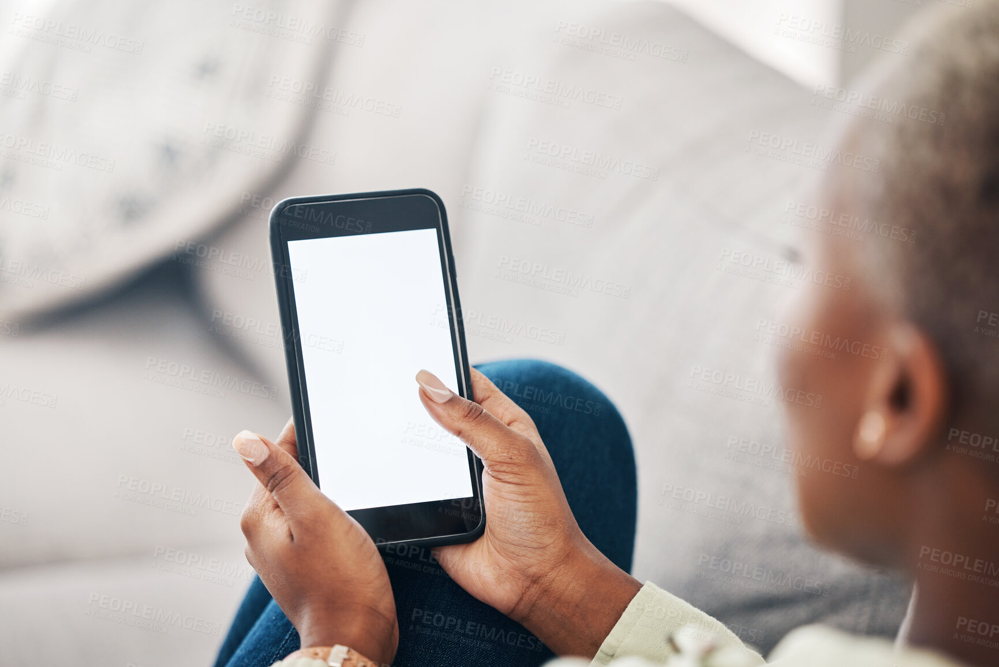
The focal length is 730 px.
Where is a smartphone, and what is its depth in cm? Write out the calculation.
Pixel: (374, 360)
Edges: (345, 195), (411, 543)
Apparent size = √((411 − 345)² + (543 − 195)²) = 354 px
Physical size ≈ 13.8 cm
Distance = focal length × physical size ÷ apparent size = 730 × 13.8 ÷ 354 = 28.5 cm
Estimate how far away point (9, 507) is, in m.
0.423
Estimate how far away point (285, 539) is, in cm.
24.8
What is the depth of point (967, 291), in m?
0.194
